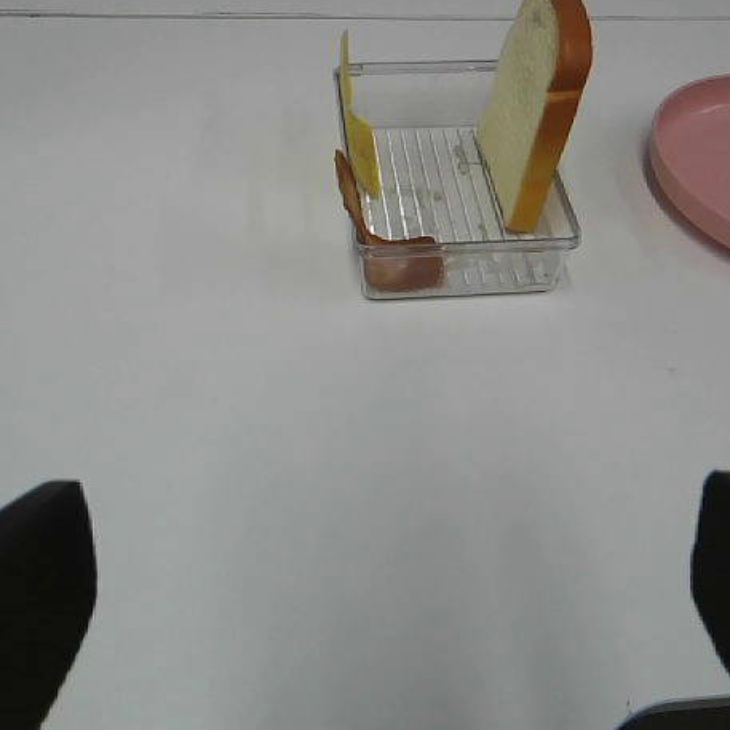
Q: Along the viewing direction, how far away is the bread slice seen at column 543, row 67?
A: 46.1 centimeters
Q: how much to nudge the hand left or right for the bread slice seen at column 543, row 67
A: right 9.3 centimeters
